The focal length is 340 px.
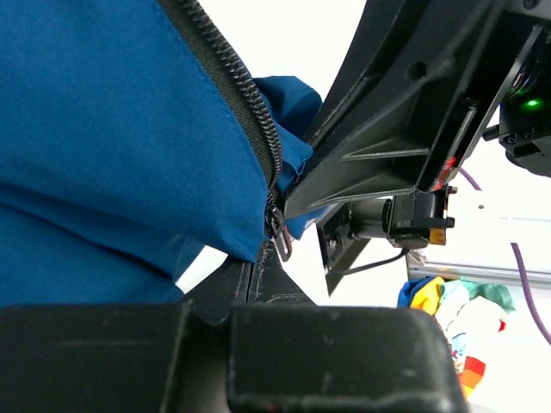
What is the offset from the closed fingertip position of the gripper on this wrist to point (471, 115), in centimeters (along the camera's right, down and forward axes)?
(9.7, -5.9, 0.2)

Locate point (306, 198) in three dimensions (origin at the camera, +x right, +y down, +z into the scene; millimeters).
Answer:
(17, -5, 153)

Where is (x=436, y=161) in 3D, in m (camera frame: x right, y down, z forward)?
(0.083, -0.024, 0.167)

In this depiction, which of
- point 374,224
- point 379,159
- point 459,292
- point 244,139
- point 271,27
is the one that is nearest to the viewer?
point 244,139

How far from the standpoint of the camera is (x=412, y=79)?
138 mm

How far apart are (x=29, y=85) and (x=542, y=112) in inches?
10.14

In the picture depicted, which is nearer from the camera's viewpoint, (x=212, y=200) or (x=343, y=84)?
(x=212, y=200)

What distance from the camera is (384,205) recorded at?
19.23 inches

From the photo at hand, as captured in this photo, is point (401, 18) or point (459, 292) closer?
point (401, 18)

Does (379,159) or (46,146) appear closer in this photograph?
(46,146)

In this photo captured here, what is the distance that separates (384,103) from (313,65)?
0.348 meters

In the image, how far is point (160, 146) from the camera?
9.8 centimetres

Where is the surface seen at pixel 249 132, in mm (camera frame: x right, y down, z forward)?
(-6, -23, 103)

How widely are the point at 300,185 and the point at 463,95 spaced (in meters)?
0.086

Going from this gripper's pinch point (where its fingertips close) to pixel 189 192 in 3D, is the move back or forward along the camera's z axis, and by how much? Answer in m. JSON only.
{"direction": "back", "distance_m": 0.046}

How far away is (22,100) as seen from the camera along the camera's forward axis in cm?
9.2

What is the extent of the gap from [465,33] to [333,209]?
0.373 metres

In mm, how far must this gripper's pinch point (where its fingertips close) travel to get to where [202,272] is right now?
166

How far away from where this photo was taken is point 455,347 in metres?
0.676

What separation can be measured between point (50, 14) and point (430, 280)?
816 millimetres

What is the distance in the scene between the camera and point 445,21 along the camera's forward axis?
128 millimetres

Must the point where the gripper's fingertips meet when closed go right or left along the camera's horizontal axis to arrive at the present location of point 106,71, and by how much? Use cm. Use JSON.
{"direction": "left", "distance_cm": 3.7}

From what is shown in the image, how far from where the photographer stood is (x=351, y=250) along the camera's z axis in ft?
1.802

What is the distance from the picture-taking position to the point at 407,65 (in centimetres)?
13.6

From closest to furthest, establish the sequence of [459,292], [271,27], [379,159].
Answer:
[379,159]
[271,27]
[459,292]

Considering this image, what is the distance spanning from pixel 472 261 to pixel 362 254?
0.328m

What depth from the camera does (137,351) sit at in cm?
3.2
